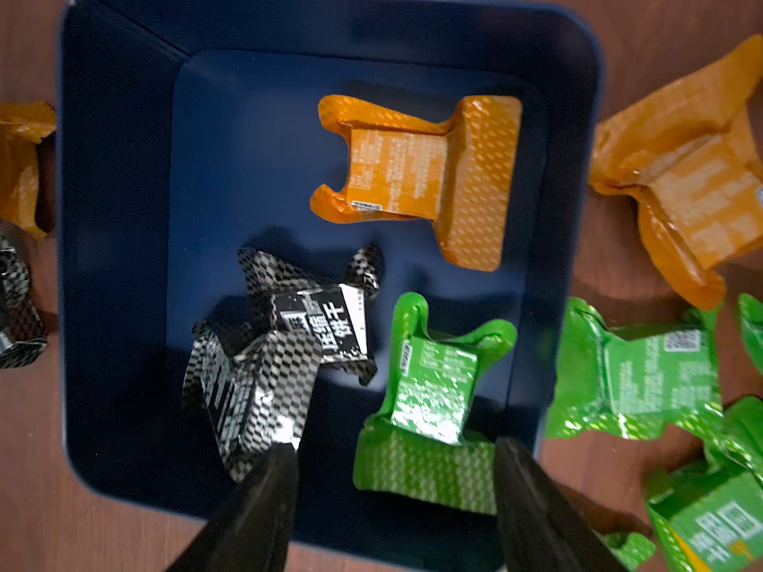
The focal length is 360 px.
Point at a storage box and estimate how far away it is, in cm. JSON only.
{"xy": [115, 225], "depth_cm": 15.9}
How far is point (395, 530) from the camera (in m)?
0.143
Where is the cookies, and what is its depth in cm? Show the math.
Pixel: (417, 170)
Opposite edges: (348, 171), (511, 184)
Size in pixels = √((511 − 348)² + (184 − 171)²) = 164 px
Real size ≈ 7.0 cm
Depth = focal length × real size ÷ size in pixels = 360 × 7.0 ÷ 164 = 15.4 cm
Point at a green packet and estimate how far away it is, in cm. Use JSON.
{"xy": [435, 384], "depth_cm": 15.9}
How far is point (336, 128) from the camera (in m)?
0.163
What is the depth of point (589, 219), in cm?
16.6
